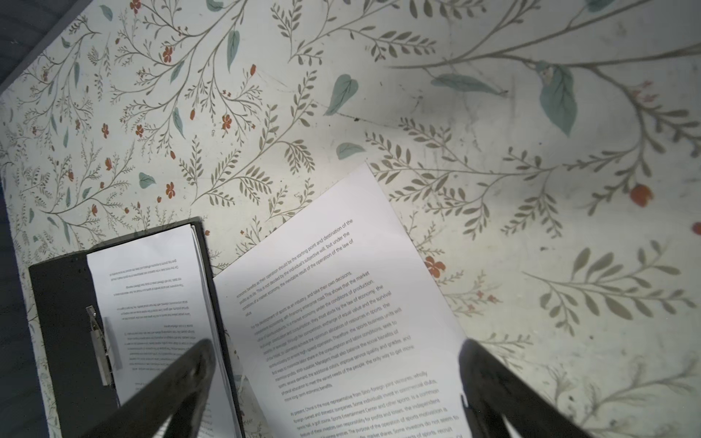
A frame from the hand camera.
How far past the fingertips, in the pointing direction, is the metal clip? 162mm.
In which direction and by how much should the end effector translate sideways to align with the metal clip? Left by 313mm.
